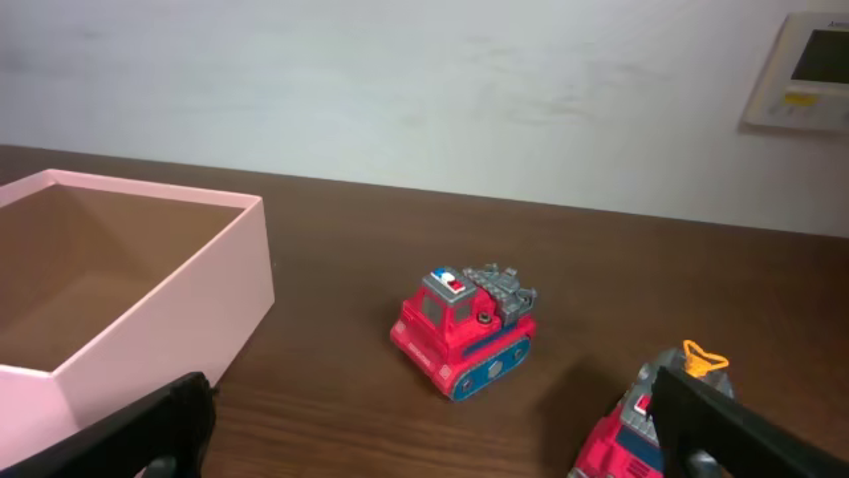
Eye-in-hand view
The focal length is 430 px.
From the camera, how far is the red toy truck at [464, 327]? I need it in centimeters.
The distance from the camera to the red toy truck at [464, 327] is 28.9 centimeters.
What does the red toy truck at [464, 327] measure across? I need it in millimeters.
The width of the red toy truck at [464, 327] is 102 millimeters.
